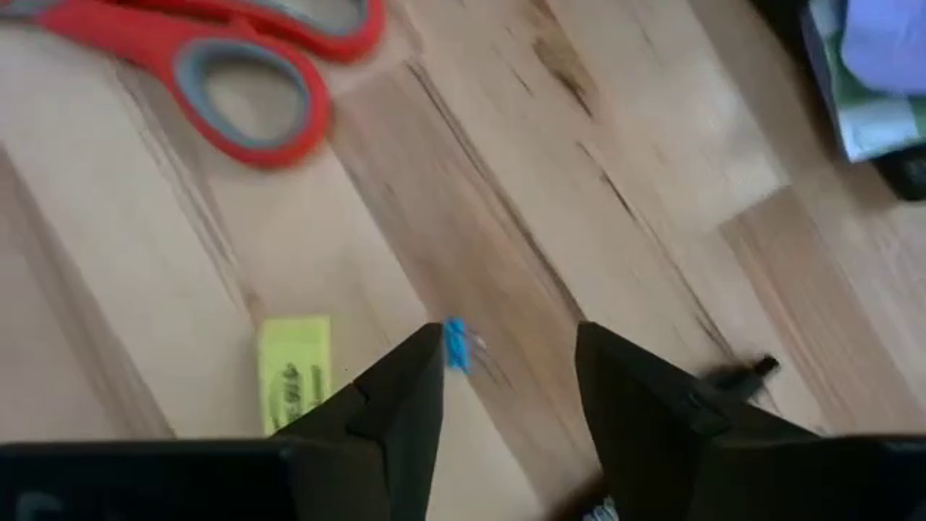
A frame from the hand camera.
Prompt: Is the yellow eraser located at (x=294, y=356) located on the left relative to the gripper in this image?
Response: yep

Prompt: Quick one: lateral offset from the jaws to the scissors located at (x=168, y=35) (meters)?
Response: For the scissors located at (x=168, y=35): 0.10 meters to the left.

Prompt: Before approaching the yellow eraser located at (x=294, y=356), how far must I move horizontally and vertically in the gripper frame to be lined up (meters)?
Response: The alignment correction needed for the yellow eraser located at (x=294, y=356) in the gripper's own frame is 0.07 meters to the left and 0.02 meters down.

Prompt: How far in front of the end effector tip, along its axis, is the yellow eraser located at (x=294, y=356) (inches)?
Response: About 1 inch along the axis.

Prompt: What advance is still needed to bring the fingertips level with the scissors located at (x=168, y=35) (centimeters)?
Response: 6 centimeters in the pointing direction.

